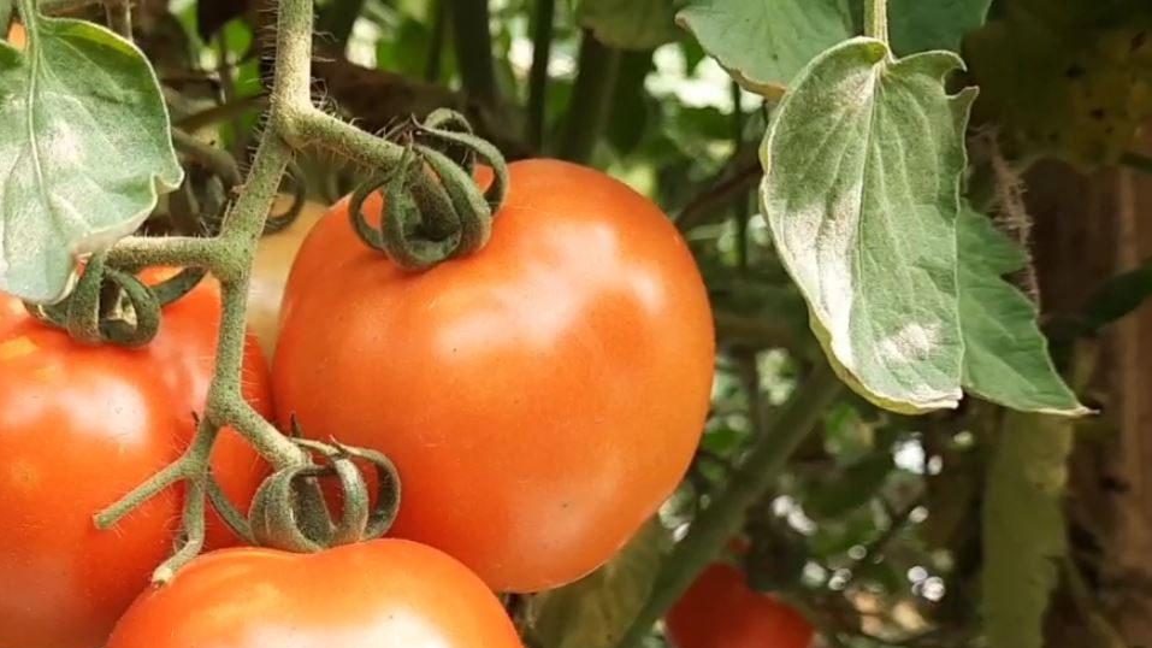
From where the picture was taken, the truss of tomatoes is about 33 centimetres away.
Straight-line distance, the truss of tomatoes located at (273, 634) to the tomato located at (512, 371): 6 centimetres.
The z-distance from the camera to the green leaf located at (873, 218) is 32 centimetres.
The vector from the green leaf located at (873, 218) to pixel (320, 396) has a length of 10 centimetres.
